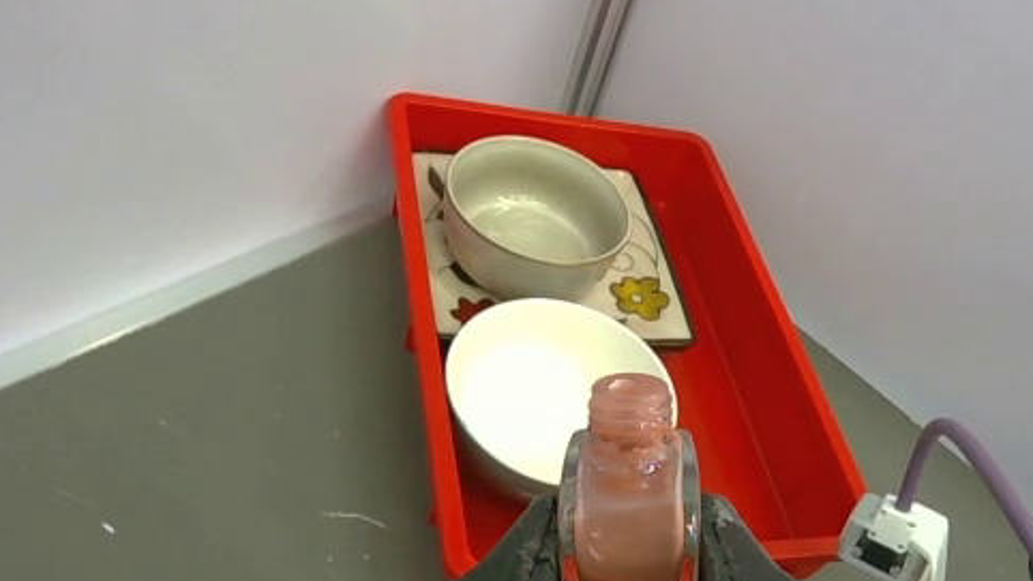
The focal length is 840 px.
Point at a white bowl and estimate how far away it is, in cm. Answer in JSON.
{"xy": [536, 219], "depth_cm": 69.9}
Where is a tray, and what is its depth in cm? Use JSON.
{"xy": [751, 397], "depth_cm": 68.5}
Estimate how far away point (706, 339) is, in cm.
73.0
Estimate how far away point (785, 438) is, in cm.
64.2
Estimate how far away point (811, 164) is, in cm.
75.3
